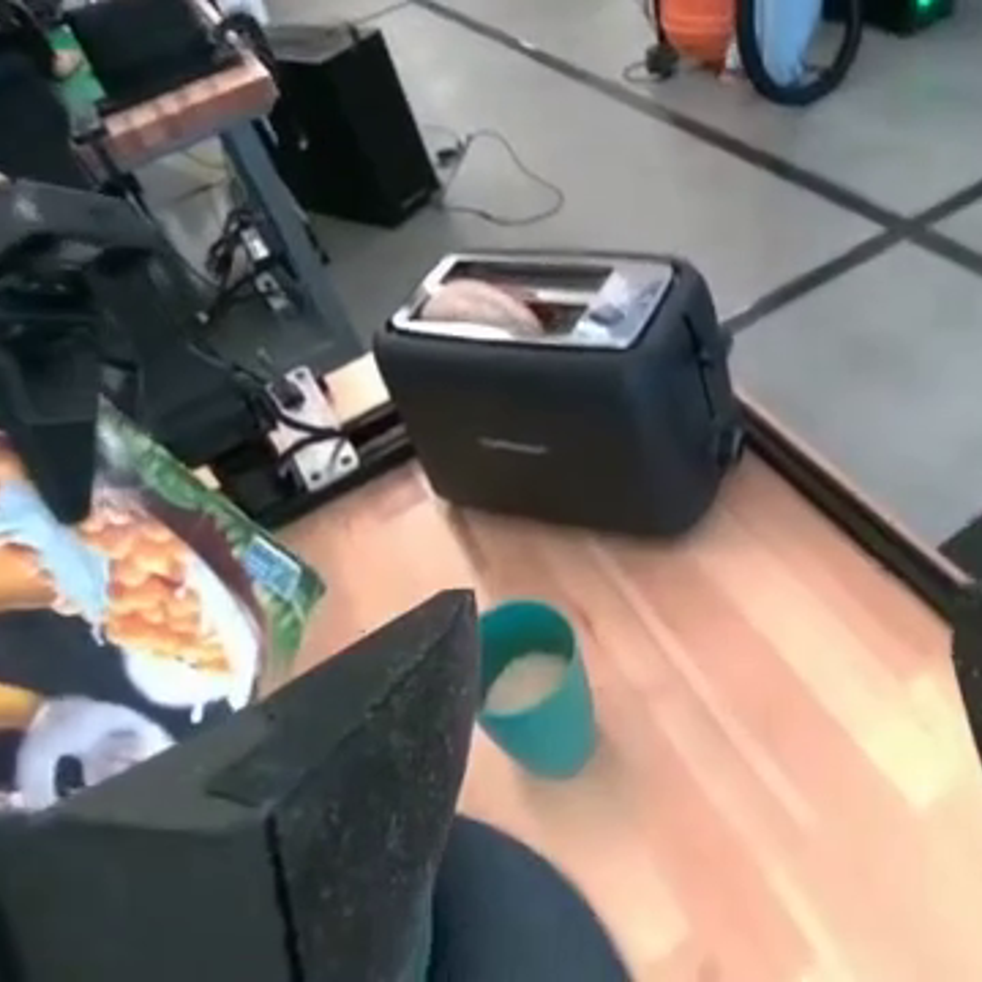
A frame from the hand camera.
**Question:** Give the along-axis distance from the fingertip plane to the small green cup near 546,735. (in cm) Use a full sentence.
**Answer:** The approach depth from the fingertips to the small green cup near 546,735 is about 33.5 centimetres.

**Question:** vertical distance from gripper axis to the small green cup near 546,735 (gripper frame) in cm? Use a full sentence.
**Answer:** The gripper's vertical error to the small green cup near 546,735, expressed in its own frame, is 25.8 centimetres down.

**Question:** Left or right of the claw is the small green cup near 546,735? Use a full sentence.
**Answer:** The small green cup near 546,735 is positioned to the gripper's left.

